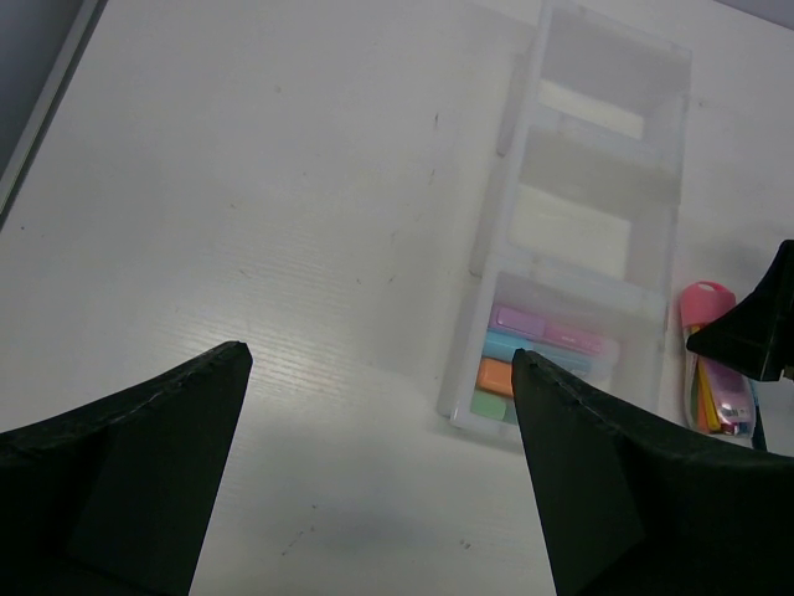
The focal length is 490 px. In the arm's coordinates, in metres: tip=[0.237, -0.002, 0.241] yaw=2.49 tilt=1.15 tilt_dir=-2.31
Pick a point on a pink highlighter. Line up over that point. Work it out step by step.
Pink highlighter: pixel (527, 325)
Spot straight below the gripper: (326, 401)
Offset right in the image: about 0.158 m
Offset up in the image: about 0.062 m
Image right, in the arm's axes = (cos(yaw), sin(yaw)) = (cos(2.49), sin(2.49)) = (-0.795, 0.606)
Image up, in the arm's axes = (-sin(yaw), cos(yaw)) = (-0.606, -0.795)
Move = offset right * image right + offset up * image up = 0.158 * (-0.795, 0.606) + 0.062 * (-0.606, -0.795) = (-0.163, 0.046) m
New position = tip + move = (0.237, -0.002) + (-0.163, 0.046) = (0.074, 0.044) m
Length of the move = sqrt((-0.163)^2 + 0.046^2) = 0.169 m
Lined up already (within 0.02 m)? 0.169 >= 0.02, so no
